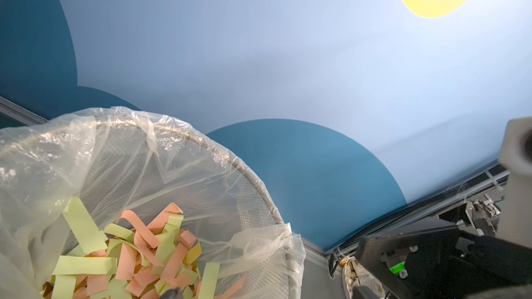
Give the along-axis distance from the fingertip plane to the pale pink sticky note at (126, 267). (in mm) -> The forward offset of the pale pink sticky note at (126, 267) from the gripper's fingertips along the gripper's axis is 117 mm.
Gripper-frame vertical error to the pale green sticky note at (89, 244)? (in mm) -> The TCP, moving up or down in the gripper frame to center on the pale green sticky note at (89, 244), needs to go 83 mm down.
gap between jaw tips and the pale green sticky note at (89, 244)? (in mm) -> Distance from the claw tips to the pale green sticky note at (89, 244) is estimated at 241 mm.
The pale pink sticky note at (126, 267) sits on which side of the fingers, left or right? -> Relative to the end effector, the pale pink sticky note at (126, 267) falls on the left.
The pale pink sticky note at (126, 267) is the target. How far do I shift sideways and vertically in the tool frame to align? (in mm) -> Aligning the claw with the pale pink sticky note at (126, 267) in the end effector's frame takes 183 mm left and 133 mm down.
